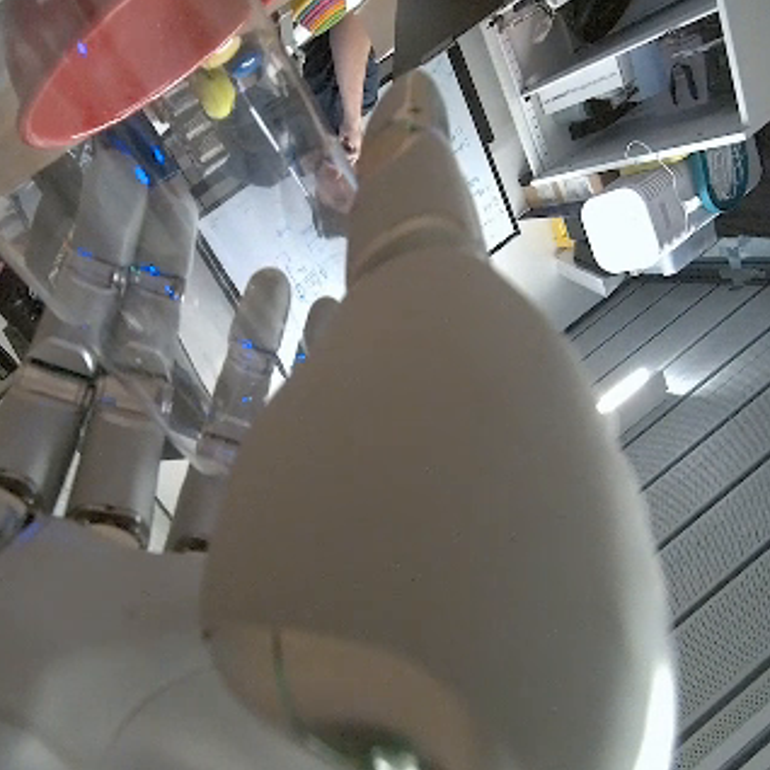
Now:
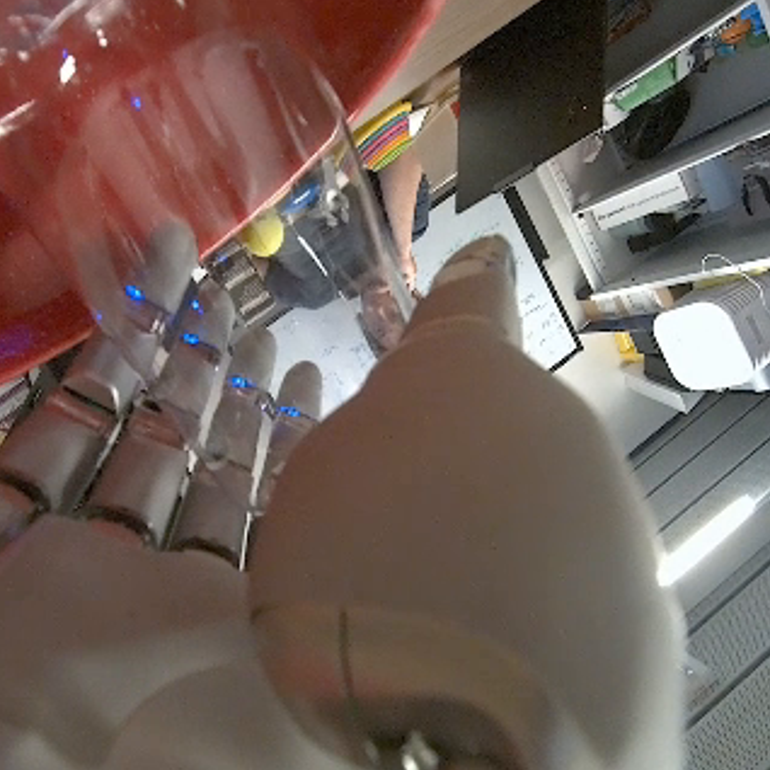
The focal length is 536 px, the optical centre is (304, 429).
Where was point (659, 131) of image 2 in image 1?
[605, 15]
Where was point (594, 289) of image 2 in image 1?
[535, 175]
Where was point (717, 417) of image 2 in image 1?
[636, 302]
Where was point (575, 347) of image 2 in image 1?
[512, 231]
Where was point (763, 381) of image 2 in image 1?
[670, 265]
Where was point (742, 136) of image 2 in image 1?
[671, 23]
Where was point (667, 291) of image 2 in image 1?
[597, 178]
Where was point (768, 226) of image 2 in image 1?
[690, 116]
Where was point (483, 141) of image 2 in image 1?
[416, 13]
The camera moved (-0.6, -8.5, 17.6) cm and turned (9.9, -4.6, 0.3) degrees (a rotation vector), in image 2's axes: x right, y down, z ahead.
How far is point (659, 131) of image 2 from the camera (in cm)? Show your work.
Same point in image 1: (605, 15)
Lens distortion: small, but non-square pixels can throw off triangulation
Depth ≈ 194.2 cm
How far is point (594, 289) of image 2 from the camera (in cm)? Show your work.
Same point in image 1: (535, 175)
Lens distortion: small, but non-square pixels can throw off triangulation
Depth ≈ 223.4 cm
